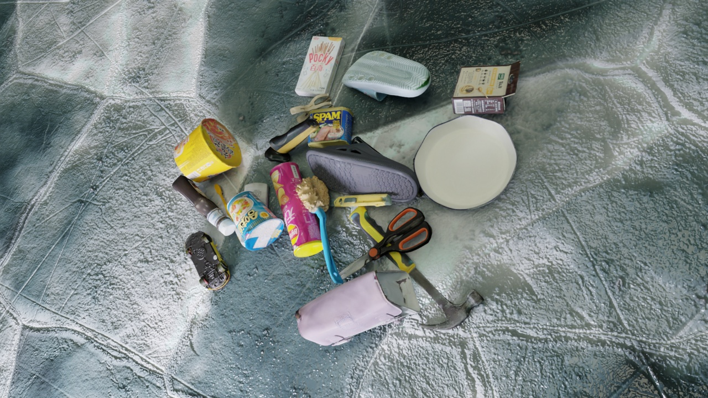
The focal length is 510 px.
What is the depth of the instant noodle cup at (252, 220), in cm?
113.1
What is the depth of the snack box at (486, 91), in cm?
104.8
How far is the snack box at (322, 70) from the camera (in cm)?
125.4
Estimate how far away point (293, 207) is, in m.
1.097
